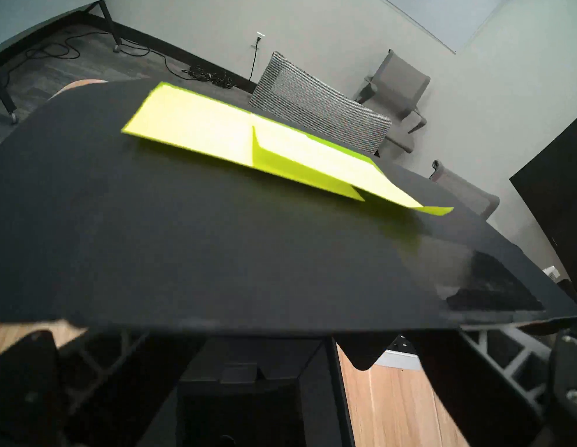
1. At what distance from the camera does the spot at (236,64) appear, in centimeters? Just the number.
231.5
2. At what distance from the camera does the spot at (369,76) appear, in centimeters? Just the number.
226.4
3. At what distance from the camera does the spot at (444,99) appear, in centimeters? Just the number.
204.8
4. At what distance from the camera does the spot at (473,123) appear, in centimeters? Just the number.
169.7
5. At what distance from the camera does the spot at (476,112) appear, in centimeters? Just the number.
169.5
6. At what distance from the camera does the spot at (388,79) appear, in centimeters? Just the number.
213.4
